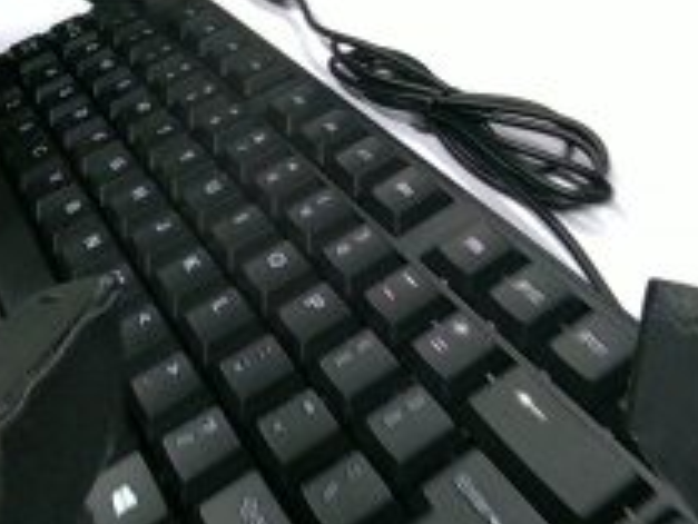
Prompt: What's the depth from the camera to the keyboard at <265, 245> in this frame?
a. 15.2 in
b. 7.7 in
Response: b

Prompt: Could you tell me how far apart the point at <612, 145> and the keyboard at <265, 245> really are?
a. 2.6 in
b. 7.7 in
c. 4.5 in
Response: c

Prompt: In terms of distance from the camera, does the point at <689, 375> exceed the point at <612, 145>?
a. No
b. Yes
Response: a

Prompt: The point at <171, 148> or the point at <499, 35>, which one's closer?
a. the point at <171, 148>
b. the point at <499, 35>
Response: a

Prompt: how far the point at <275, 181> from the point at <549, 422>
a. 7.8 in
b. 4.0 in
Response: b

